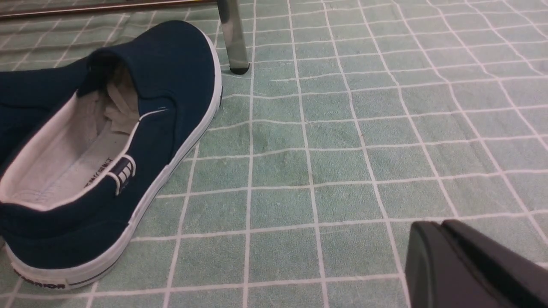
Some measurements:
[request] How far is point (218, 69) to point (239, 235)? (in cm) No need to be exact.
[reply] 19
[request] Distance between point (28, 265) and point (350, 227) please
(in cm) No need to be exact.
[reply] 22
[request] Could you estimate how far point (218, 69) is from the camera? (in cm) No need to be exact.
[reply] 41
